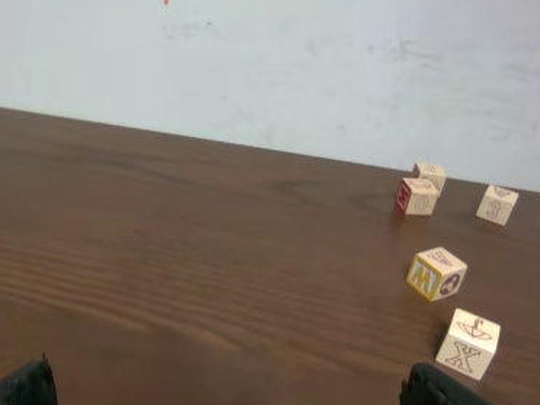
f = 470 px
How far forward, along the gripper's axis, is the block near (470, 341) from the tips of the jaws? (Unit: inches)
6.7
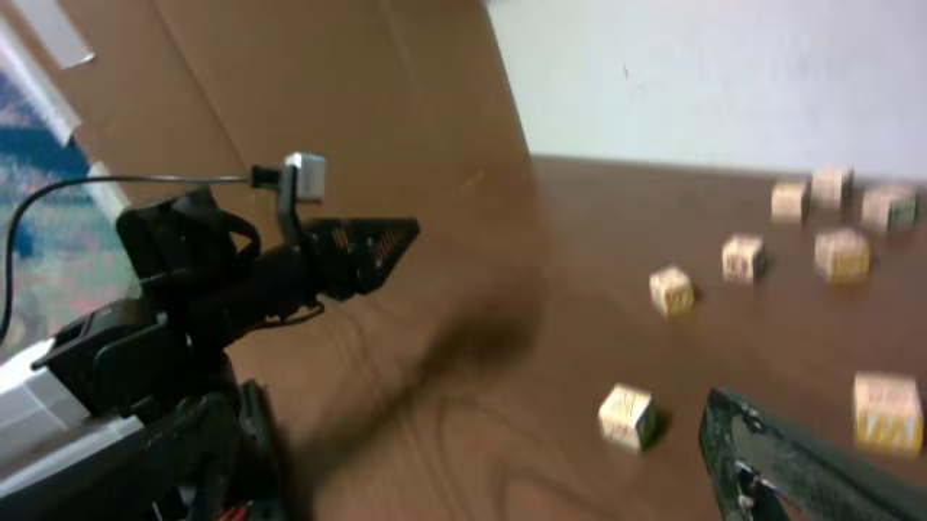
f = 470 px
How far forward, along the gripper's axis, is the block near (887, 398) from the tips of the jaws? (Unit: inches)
6.4
